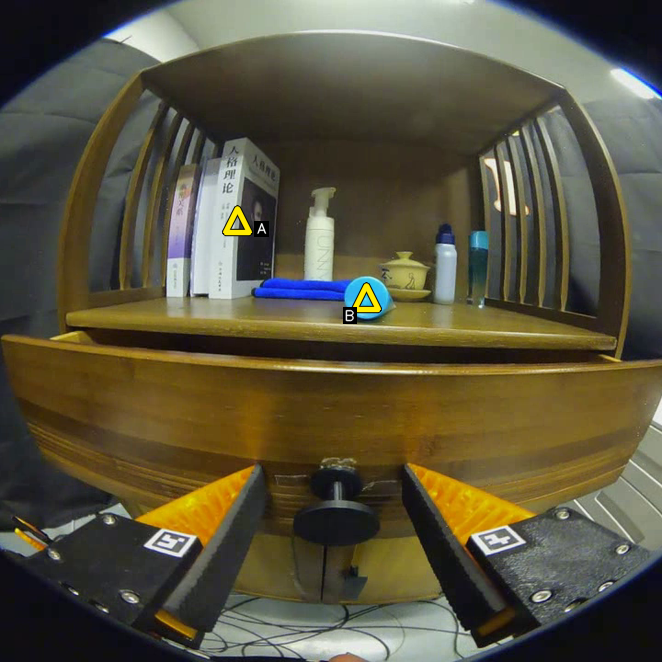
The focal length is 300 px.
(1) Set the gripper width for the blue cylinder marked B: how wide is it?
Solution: Around 3.1 centimetres
